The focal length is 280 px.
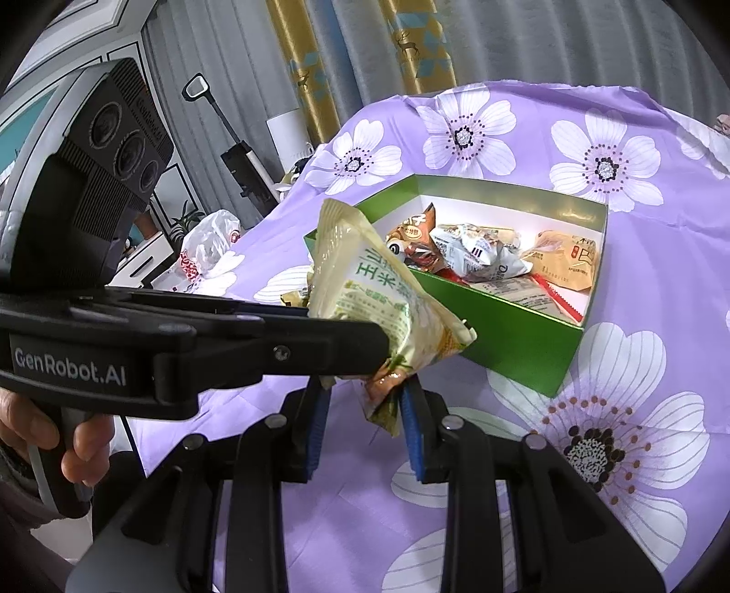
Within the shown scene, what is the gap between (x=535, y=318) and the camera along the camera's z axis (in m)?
0.133

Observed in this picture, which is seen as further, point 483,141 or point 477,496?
point 483,141

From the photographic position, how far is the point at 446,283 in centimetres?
17.2

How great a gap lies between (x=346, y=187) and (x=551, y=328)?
0.560 meters

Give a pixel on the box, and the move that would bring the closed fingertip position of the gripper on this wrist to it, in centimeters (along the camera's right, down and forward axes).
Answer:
(502,337), offset (8.5, -1.1, 3.3)

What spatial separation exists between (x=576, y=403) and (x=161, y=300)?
0.810 ft

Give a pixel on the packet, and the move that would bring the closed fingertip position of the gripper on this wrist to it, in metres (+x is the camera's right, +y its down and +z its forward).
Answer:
(378,283), offset (0.003, -0.042, -0.031)

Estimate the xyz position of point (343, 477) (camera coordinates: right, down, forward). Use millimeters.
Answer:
(-15, 115, 153)

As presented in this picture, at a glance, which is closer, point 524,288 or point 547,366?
point 547,366

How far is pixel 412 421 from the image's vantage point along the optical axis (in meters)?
0.079

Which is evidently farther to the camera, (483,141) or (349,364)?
(483,141)

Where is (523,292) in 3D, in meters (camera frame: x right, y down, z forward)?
(0.128, -0.005, 0.205)

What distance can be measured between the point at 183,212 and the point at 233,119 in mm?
1041

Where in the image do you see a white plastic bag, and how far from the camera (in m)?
[210,241], 0.764 m

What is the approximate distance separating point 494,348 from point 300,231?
0.392 m

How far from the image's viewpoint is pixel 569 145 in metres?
0.351

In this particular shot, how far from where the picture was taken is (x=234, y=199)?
1.776 metres

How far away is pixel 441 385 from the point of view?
19.3 centimetres

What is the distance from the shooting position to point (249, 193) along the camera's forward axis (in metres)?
1.284

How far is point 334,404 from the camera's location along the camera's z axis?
0.202 metres
